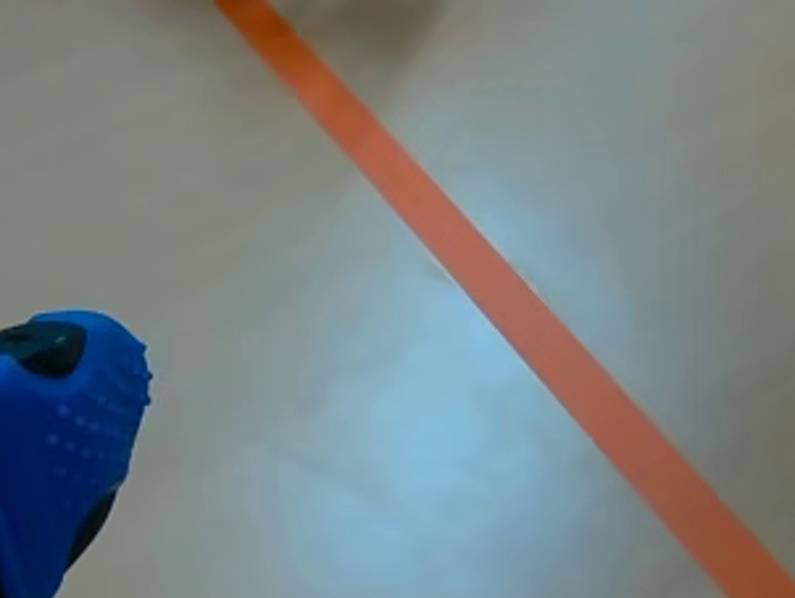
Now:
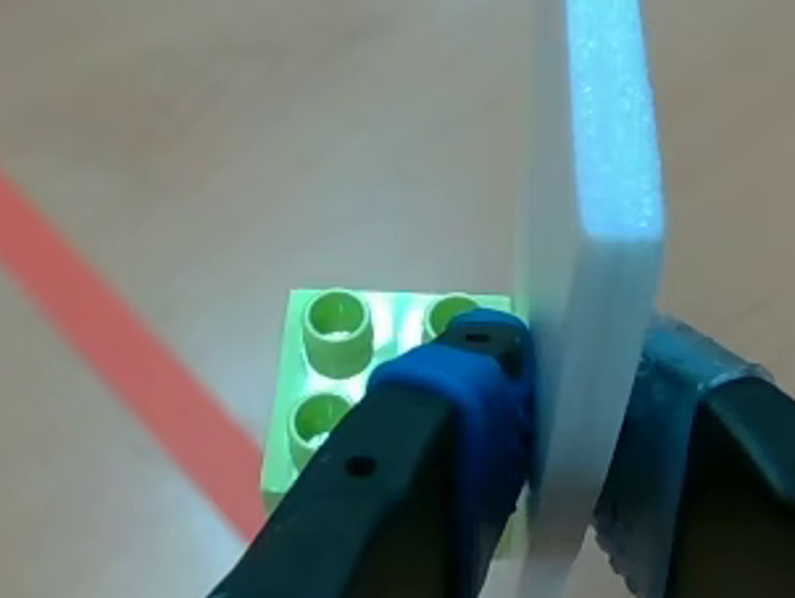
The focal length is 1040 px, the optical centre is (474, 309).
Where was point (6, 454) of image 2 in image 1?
[339, 256]
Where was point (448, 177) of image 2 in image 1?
[674, 78]
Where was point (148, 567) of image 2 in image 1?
[443, 345]
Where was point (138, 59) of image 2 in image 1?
out of view
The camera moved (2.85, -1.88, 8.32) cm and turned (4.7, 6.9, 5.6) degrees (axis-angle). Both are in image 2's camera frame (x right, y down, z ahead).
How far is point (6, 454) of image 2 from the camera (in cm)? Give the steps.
In image 1: (339, 256)
Lens distortion: small
Corrected for the turn = (339, 256) rotated by (-4.7, -6.9, -5.6) degrees = (209, 361)
Shift in x = 209 - 6 = 203 px
Pixels from centre = 209 - 474 = -265 px
Depth = (focal length * move right - pixels from centre * move ahead) / shift = (1040 * 2.85 - (-265) * 8.32) / 203 = (2964 - (-2204.8)) / 203 = 5168.8 / 203 = 25.5 cm
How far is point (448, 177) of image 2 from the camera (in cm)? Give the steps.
In image 1: (674, 78)
Lens distortion: small
Corrected for the turn = (674, 78) rotated by (-4.7, -6.9, -5.6) degrees = (526, 157)
Shift in x = 526 - 448 = 78 px
Pixels from centre = 526 - 474 = 52 px
Depth = (focal length * move right - pixels from centre * move ahead) / shift = (1040 * 2.85 - 52 * 8.32) / 78 = (2964 - 432.64) / 78 = 2531.36 / 78 = 32.5 cm
